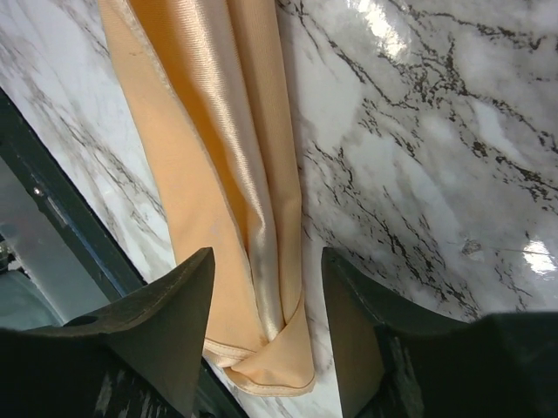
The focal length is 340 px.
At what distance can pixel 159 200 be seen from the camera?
0.731 ft

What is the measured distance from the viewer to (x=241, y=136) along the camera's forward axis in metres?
0.118

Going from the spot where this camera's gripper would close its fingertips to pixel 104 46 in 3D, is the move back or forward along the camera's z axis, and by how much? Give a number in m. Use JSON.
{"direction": "forward", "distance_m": 0.030}

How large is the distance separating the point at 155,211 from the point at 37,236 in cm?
38.4

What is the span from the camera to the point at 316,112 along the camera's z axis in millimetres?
121

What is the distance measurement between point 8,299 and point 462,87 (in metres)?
1.042

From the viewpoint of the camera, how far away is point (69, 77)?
218mm

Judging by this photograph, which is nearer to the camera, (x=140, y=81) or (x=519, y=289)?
(x=519, y=289)

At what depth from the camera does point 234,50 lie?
0.107 m

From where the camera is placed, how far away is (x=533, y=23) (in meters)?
0.076

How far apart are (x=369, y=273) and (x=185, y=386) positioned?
0.081 metres

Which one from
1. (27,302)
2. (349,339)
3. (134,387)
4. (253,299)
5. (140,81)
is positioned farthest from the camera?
(27,302)

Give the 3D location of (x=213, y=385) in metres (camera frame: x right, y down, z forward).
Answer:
(-0.069, 0.176, 0.343)

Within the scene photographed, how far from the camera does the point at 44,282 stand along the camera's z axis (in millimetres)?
654

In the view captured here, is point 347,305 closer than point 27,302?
Yes

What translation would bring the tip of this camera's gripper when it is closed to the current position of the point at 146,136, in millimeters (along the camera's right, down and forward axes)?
(-56, -54, 8)

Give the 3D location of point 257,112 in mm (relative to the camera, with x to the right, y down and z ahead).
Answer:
(-8, -34, 119)

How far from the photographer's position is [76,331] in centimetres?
6.2

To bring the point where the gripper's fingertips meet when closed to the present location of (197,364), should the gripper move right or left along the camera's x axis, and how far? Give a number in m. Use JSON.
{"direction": "left", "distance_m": 0.023}

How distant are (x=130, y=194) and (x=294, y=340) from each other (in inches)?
6.17

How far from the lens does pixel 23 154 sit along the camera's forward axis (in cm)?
35.1

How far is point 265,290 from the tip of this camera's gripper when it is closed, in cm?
1.9

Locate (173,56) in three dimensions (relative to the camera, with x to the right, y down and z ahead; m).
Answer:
(-0.034, -0.050, 0.109)

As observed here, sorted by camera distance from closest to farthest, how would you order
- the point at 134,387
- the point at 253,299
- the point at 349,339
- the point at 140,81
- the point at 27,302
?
the point at 134,387 < the point at 349,339 < the point at 140,81 < the point at 253,299 < the point at 27,302

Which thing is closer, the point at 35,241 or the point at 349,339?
the point at 349,339

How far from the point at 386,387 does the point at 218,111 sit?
0.307 feet

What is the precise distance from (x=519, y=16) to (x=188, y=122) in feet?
0.331
